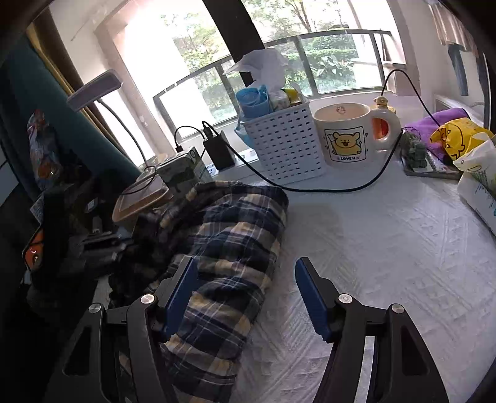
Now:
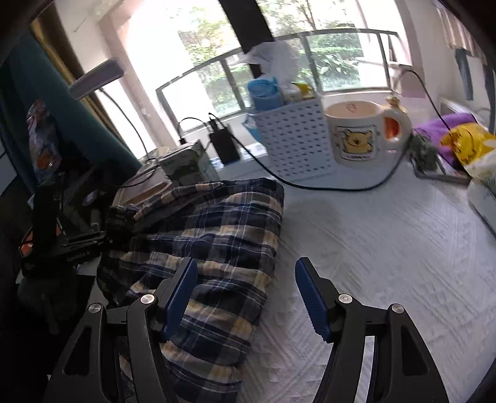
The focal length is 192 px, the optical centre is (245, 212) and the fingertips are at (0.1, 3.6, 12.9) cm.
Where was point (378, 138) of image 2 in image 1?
[366, 138]
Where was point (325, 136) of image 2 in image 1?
[313, 139]
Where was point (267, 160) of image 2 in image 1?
[259, 165]
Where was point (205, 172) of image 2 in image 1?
[201, 178]
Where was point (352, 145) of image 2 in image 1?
[341, 147]
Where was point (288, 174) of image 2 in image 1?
[280, 177]
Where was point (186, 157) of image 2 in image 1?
[182, 164]
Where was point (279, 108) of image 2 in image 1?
[268, 114]
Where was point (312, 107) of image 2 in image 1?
[300, 112]
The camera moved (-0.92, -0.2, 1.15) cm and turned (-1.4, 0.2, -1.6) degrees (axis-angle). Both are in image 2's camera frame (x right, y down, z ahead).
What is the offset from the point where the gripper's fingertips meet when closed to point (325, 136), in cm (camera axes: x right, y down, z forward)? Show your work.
Match in image 1: (313, 139)
Lens distortion: too large to triangulate
Estimated depth ≈ 21.2 cm
Right of the camera ≈ 9.9 cm
Down from the camera ≈ -9.5 cm
From the fingertips = (right, down, depth) − fingertips = (9.9, -9.5, 21.2) − (0.1, 3.6, 12.9) = (9.8, -13.1, 8.3) cm
Between the fingers? no
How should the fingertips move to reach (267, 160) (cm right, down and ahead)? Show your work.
Match in image 1: (259, 165)
Lens distortion: small
With the camera's turn undone = (259, 165) rotated by (1.4, -0.2, 1.6) degrees = (260, 160)
Parallax in x = 260 − 267 = -7 px, too small to triangulate
Estimated depth ≈ 30.5 cm
Right of the camera ≈ 3.5 cm
Down from the camera ≈ -8.5 cm
From the fingertips = (right, down, depth) − fingertips = (3.5, -8.5, 30.5) − (0.1, 3.6, 12.9) = (3.4, -12.1, 17.6) cm
Between the fingers? no
